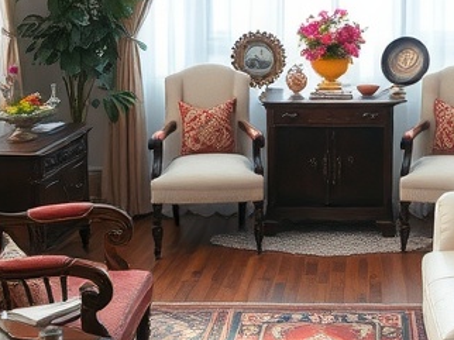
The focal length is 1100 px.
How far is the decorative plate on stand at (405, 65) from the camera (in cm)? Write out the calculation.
Edges: (405, 36), (405, 88)
True size ≈ 30.9 cm
Size in the image = 88 - 36 = 52 px
Depth = focal length * true size / size in the image = 1100 * 30.9 / 52 = 653.7 cm
